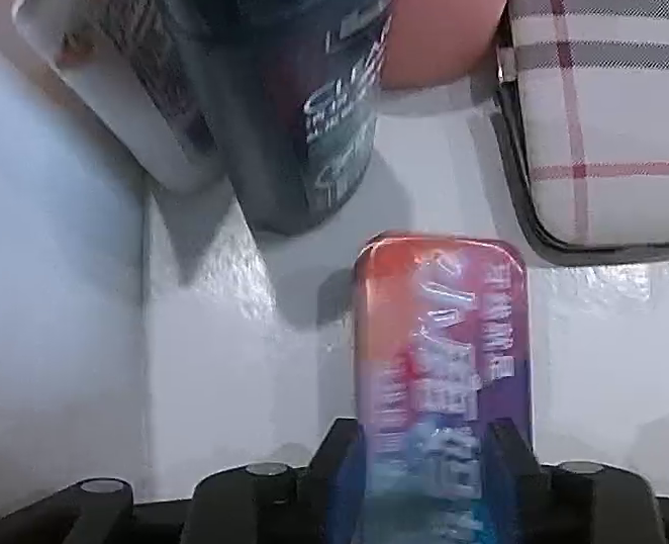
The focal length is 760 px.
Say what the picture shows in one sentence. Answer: The picture shows a gripper positioned around a multicoloured item on a white surface, with a few containers and a plaid item nearby.
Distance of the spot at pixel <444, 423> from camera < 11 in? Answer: Yes.
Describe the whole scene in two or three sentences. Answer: A black gripper reaches towards a colourful, rounded rectangular item lying on a glossy white surface. Behind it stand a dark cylindrical container with pale lettering and a white container, with part of a pinkish object beside them. A plaid item with dark edging lies at the upper right.
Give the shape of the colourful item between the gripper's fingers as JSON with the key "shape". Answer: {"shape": "rounded rectangle"}
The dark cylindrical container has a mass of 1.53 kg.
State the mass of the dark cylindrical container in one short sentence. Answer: The dark cylindrical container has a mass of 1.53 kg.
